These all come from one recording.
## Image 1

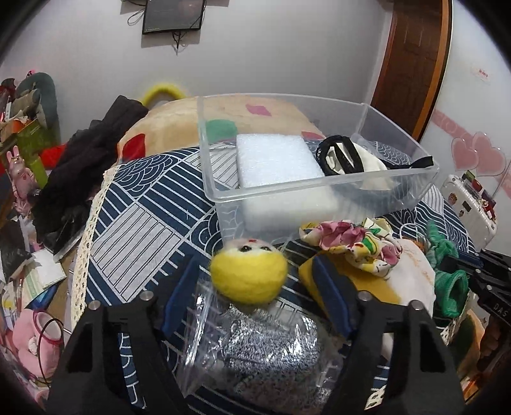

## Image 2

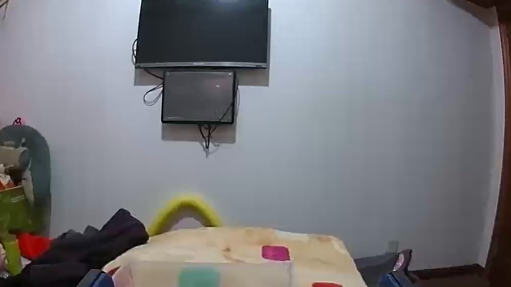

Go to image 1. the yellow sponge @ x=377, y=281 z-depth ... 97 mm.
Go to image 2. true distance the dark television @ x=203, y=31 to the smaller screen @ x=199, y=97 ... 370 mm.
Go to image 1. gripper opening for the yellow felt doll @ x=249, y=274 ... 42 mm.
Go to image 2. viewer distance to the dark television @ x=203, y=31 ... 1526 mm.
